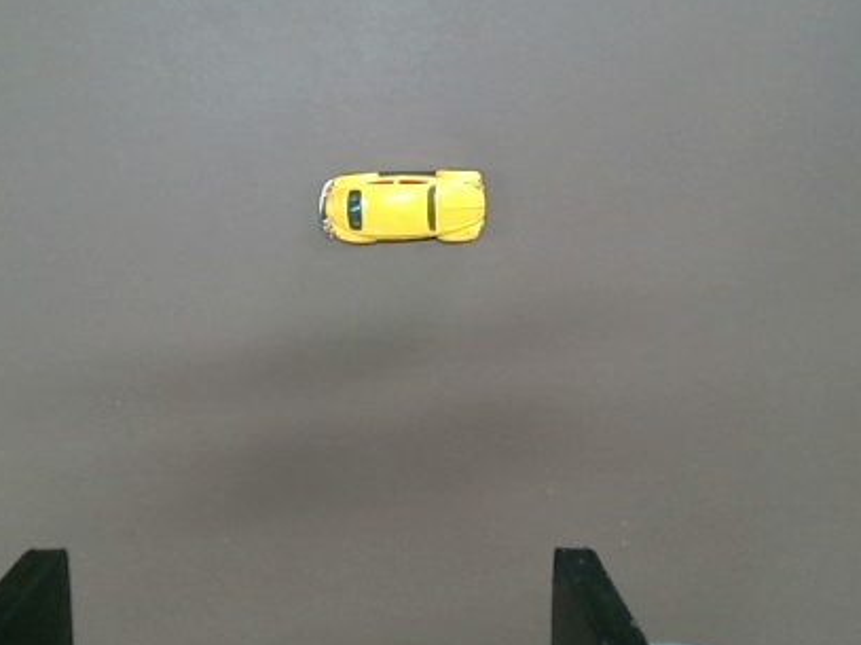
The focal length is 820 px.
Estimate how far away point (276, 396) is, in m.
0.57
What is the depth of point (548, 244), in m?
0.56
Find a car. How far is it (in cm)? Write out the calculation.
Position in the image: (402, 206)
Edge pixels: (320, 209), (485, 205)
Span in the image = √((485 − 320)² + (209 − 205)²) = 165 px
Physical span ≈ 10.7 cm
Depth = focal length × physical span / span in the image = 820 × 10.7 / 165 = 53.2 cm
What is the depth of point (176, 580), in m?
0.60
